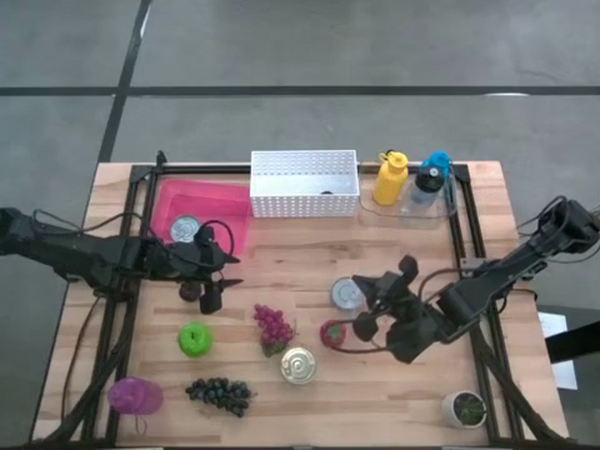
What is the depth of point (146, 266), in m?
0.749
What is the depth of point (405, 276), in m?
0.793
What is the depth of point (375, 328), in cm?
77.5
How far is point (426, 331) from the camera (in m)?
0.651
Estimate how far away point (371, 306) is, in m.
0.780
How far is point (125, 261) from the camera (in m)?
0.743
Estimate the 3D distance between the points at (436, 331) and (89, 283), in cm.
73.6
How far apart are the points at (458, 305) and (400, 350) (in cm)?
12.2
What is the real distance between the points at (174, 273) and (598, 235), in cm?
74.0
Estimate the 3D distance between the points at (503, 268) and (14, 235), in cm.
83.3
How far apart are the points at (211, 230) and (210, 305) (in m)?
0.167
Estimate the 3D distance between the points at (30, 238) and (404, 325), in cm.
66.4
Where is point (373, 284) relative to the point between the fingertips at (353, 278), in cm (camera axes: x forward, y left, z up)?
-3.6, -3.5, -0.8
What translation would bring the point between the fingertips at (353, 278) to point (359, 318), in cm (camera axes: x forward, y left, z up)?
-9.1, 0.3, -6.3
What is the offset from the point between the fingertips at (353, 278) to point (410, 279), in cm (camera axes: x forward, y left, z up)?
-4.1, -10.9, 0.3
